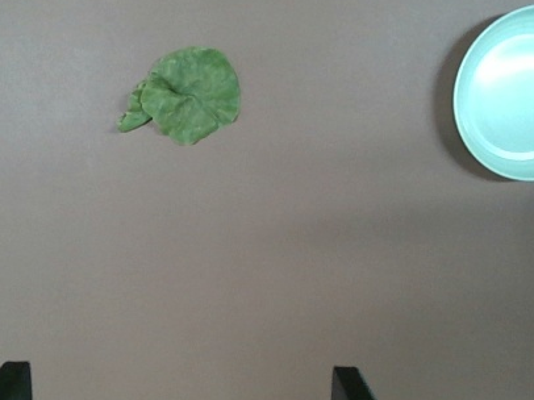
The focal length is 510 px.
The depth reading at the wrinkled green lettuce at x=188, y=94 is 59.0 centimetres.
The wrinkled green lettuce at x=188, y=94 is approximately 11.7 centimetres in width.
